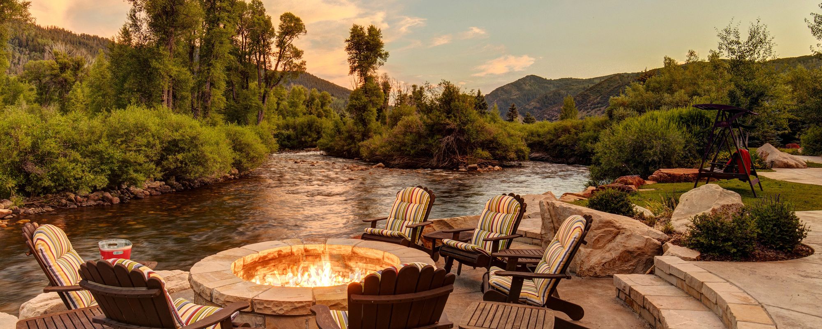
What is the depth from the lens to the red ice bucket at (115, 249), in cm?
415.2
